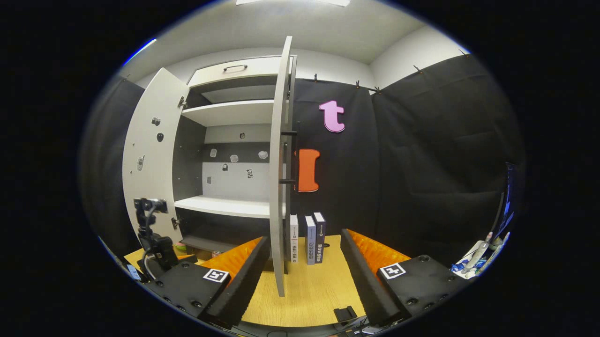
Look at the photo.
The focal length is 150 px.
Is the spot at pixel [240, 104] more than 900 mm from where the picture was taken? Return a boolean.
False
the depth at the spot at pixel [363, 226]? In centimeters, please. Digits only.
100.0
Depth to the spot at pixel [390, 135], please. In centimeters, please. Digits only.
94.0
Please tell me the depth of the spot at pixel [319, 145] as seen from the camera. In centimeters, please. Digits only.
98.8
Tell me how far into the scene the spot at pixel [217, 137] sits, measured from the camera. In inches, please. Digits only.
30.2
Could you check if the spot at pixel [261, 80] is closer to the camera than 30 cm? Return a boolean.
False
